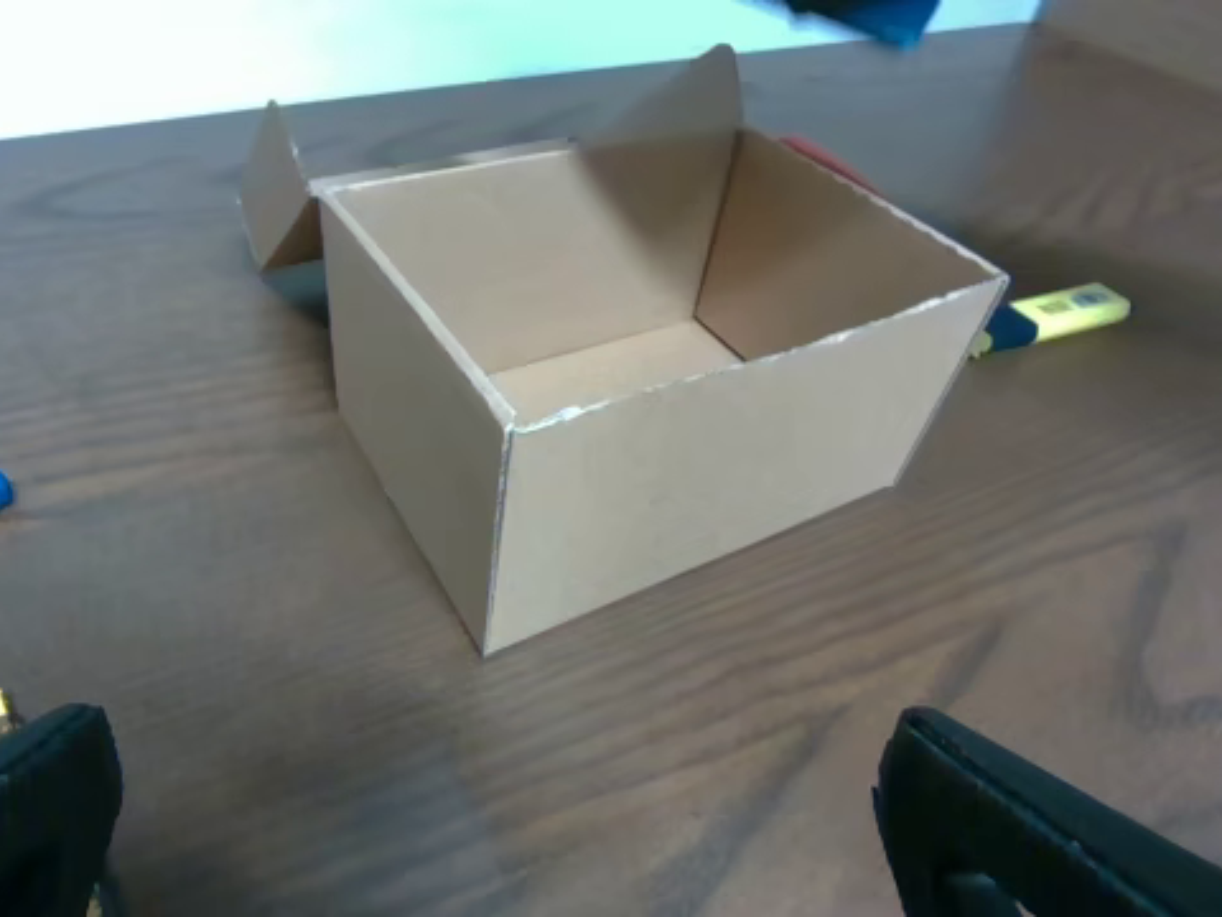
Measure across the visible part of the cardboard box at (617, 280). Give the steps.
Actual size: about 21.1 cm
Opposite edges: (340, 397), (849, 183)
Apparent size = sqrt((849 - 340)^2 + (397 - 183)^2) = 552 px
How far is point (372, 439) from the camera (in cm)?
31.5
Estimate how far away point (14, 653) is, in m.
0.26
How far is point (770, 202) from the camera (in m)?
0.35
